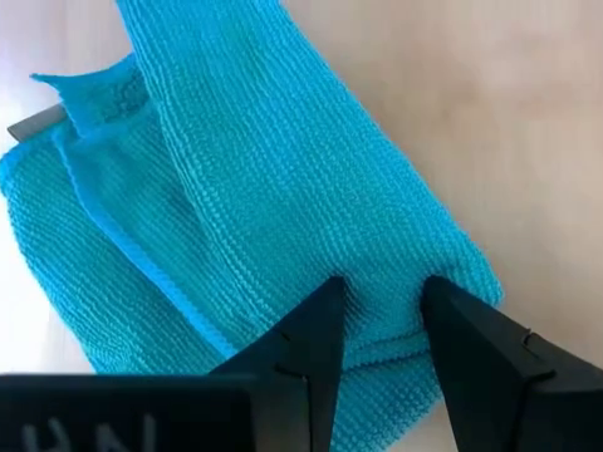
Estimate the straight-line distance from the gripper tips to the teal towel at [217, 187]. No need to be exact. The fingertips are 0.06 m from the teal towel at [217, 187].
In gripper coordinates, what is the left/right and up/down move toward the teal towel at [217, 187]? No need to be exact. Aligning the claw with the teal towel at [217, 187] in the gripper frame takes 0.05 m left and 0.03 m up.
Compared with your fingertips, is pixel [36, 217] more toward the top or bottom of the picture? Pixel [36, 217] is nearer the top of the picture than the fingertips.
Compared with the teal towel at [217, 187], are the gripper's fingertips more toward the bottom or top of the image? The gripper's fingertips are closer to the bottom edge than the teal towel at [217, 187].
